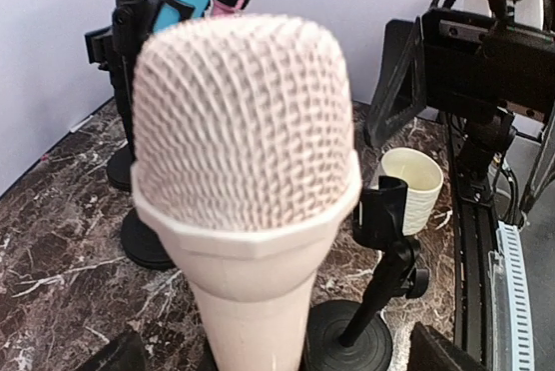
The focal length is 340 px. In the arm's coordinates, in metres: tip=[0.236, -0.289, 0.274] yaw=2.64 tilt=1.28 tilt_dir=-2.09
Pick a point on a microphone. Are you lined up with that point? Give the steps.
Microphone: at (248, 181)
Going straight down, the gripper lands at: (277, 352)
Error right in the picture ≈ -0.009 m
Error up in the picture ≈ 0.003 m
Picture right, in the arm's axes = (cos(yaw), sin(yaw)) = (cos(2.64), sin(2.64)) = (-0.877, 0.481)
Picture up, in the arm's axes = (-sin(yaw), cos(yaw)) = (-0.481, -0.877)
Move = error right · picture right + error up · picture up = -0.009 · (-0.877, 0.481) + 0.003 · (-0.481, -0.877) = (0.006, -0.007) m
Target = tip + move = (0.236, -0.289) + (0.006, -0.007) = (0.242, -0.296) m
Length of the move = √(0.006² + (-0.007)²) = 0.009 m
Lined up (within 0.02 m)? 0.009 < 0.02, so yes
